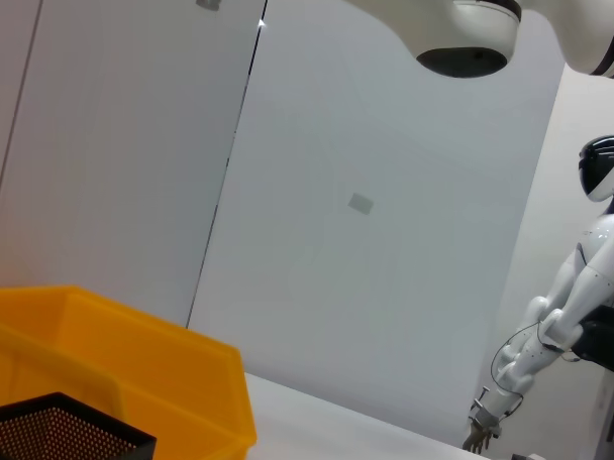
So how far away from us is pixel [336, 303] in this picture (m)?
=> Looks like 0.828m.
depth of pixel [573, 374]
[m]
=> Pixel [573, 374] sits about 2.499m away.
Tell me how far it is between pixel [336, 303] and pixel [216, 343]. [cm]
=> It comes to 35.6cm.
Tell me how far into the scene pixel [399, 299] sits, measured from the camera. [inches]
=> That's 31.9in.
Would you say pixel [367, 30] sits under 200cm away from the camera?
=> yes
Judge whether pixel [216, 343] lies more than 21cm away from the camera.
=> yes
